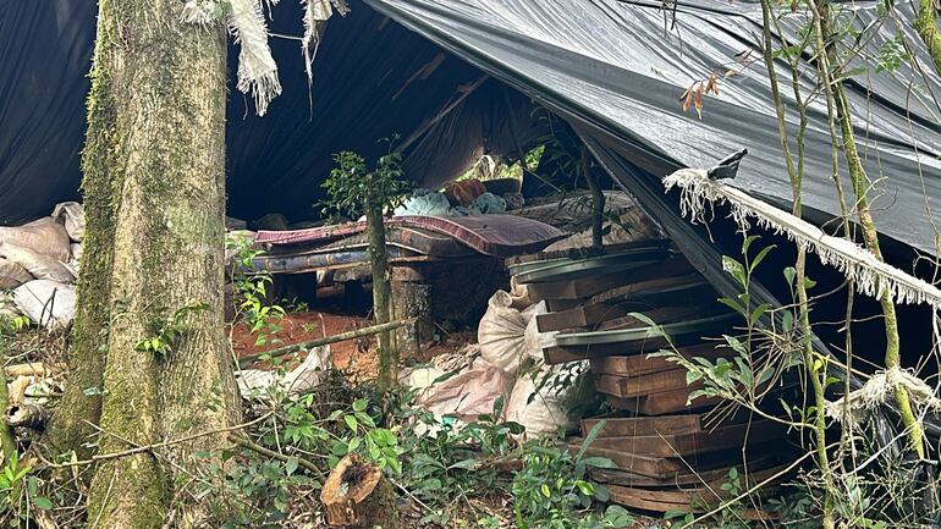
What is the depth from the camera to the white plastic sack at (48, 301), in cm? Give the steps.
Edge pixels: (12, 300), (76, 300)
Physical size across the view ~ 35.4 cm
Size in pixels = 76 - 12 = 64 px
Focal length ~ 850 px
Distance = focal length * physical size / size in pixels = 850 * 35.4 / 64 = 470.2 cm
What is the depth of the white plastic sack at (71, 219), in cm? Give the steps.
Edge pixels: (73, 201), (74, 241)
Physical size across the view ~ 29.3 cm
Size in pixels = sqrt((74 - 73)**2 + (241 - 201)**2) = 40 px
Distance = focal length * physical size / size in pixels = 850 * 29.3 / 40 = 622.6 cm
